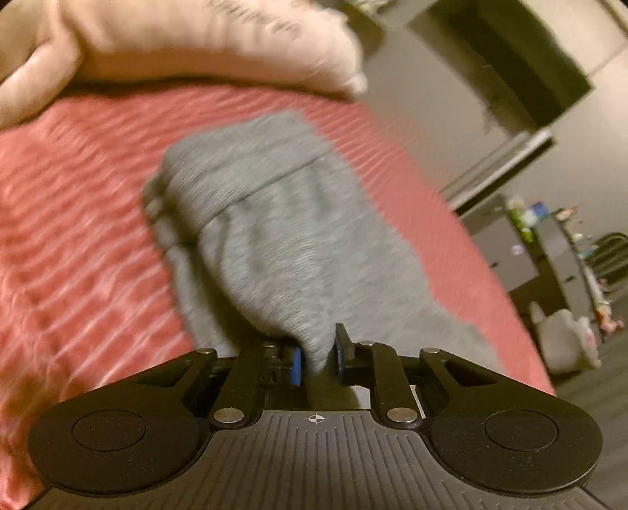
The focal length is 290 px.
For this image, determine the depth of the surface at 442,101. Looks like 150.1 cm.
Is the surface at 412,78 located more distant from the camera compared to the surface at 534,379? yes
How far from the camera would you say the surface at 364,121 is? 49.2 cm from the camera.
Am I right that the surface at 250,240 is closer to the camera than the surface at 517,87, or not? yes
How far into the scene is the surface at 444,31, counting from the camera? Close to 127.2 cm.
